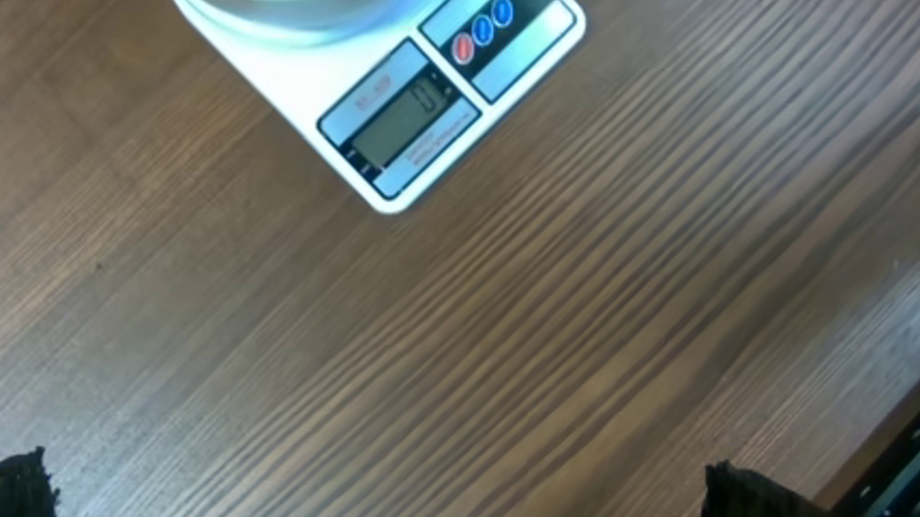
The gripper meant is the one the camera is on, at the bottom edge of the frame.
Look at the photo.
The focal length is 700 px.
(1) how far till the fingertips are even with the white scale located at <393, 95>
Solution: Looks like 0.280 meters.
